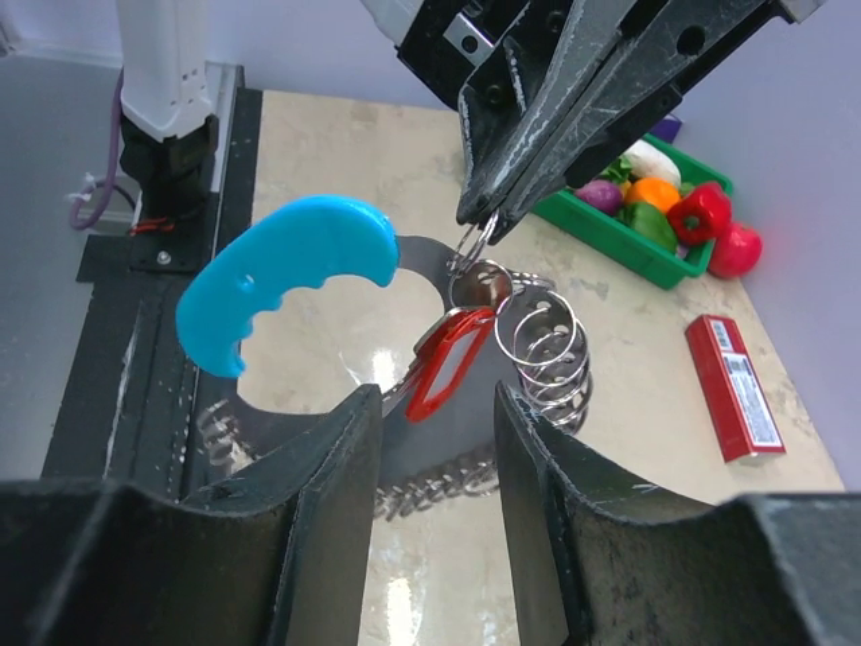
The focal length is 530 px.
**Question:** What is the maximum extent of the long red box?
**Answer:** 189 millimeters

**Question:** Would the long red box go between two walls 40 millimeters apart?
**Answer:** no

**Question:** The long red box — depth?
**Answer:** 590 millimeters

